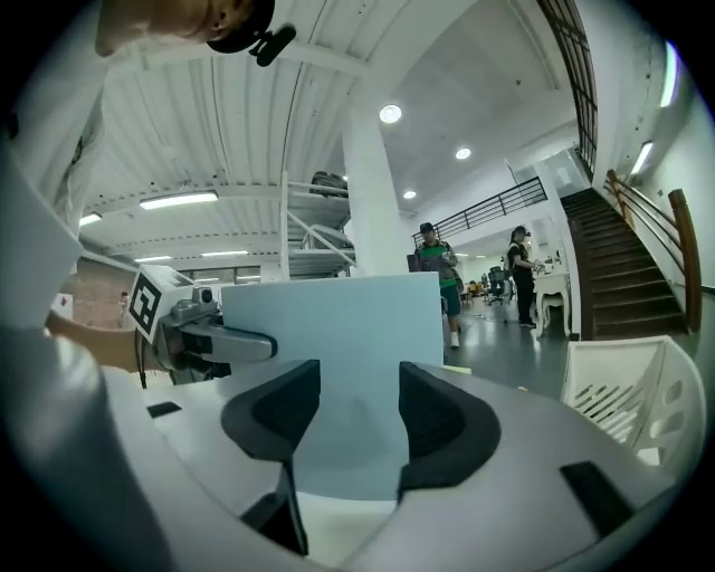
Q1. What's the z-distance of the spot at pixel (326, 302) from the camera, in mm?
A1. 161 mm

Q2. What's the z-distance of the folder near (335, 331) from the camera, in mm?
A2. 159 mm

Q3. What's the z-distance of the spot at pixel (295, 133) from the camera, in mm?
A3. 1443 mm

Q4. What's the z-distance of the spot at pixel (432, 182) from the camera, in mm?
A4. 6305 mm

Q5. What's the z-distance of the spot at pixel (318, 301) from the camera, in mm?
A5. 160 mm

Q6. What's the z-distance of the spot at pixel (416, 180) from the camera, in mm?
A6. 6168 mm

